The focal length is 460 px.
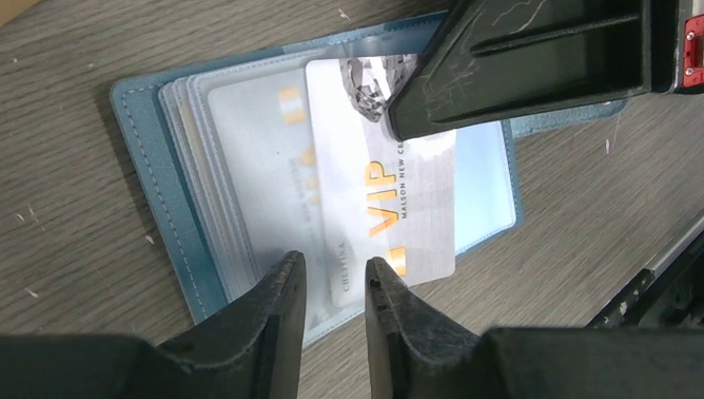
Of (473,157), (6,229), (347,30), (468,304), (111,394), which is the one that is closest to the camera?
(111,394)

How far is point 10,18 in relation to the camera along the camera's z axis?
109mm

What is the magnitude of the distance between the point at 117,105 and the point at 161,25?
0.095 feet

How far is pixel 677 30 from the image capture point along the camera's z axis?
5.19 inches

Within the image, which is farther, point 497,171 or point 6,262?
point 497,171

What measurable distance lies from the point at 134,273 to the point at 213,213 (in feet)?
0.105

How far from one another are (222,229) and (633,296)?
28.6 centimetres

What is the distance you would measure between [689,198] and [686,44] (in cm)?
25.0

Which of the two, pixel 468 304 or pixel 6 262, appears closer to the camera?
pixel 6 262

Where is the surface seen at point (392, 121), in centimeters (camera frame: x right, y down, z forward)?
(1.4, -2.7, 15.8)

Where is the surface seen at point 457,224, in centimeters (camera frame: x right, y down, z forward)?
(4.5, 1.1, 19.4)

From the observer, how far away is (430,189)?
17.3 centimetres

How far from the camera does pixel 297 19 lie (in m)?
0.160

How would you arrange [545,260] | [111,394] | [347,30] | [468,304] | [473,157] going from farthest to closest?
[545,260] → [468,304] → [473,157] → [347,30] → [111,394]

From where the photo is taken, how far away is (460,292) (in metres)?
0.218

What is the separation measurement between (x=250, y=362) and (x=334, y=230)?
0.097 metres

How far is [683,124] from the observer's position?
314 millimetres

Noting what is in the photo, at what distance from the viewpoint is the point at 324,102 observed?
0.151 m

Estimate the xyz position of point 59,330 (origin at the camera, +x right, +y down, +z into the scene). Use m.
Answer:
(-0.087, 0.039, 0.131)

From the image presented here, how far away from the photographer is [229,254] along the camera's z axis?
14.4 centimetres

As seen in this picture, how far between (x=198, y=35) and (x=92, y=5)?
30 millimetres

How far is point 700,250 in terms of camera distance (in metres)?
0.331

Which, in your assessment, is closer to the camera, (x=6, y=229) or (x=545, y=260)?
(x=6, y=229)
